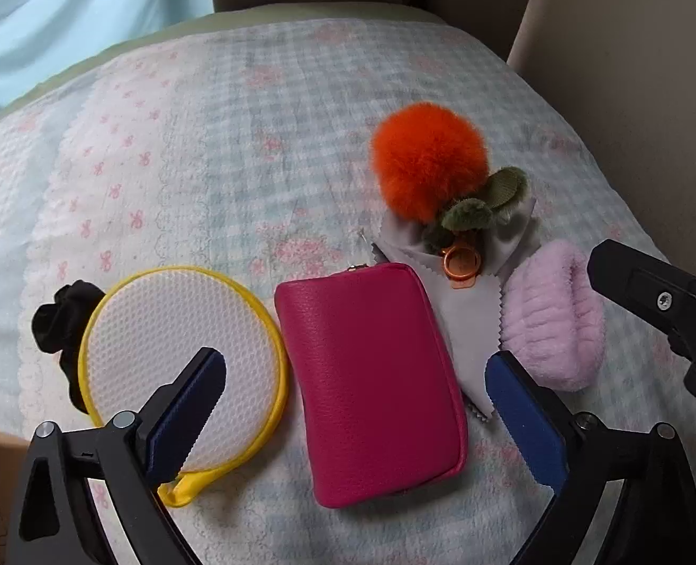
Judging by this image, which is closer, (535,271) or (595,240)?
(535,271)

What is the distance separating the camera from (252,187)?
0.684ft

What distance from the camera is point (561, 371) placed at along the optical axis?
0.401 ft

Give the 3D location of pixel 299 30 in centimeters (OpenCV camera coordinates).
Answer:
(-6.2, -30.2, 30.6)

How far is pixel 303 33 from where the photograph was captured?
303 mm

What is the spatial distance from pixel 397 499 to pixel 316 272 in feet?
0.43

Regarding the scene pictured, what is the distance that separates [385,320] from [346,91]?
22.2cm

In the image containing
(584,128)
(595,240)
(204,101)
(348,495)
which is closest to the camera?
(348,495)

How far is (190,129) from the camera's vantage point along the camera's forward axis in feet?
0.76

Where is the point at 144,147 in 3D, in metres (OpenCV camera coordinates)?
(-0.173, -0.110, 0.220)

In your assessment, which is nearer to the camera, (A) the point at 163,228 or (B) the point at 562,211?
(A) the point at 163,228

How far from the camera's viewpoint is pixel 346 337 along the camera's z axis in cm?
12.8

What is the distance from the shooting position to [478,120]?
25.1cm

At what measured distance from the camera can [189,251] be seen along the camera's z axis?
0.19 meters

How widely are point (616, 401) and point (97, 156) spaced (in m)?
0.46

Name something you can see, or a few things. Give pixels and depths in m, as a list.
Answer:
- checked blanket [209,160]: 0.217 m

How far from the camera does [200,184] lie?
0.680ft
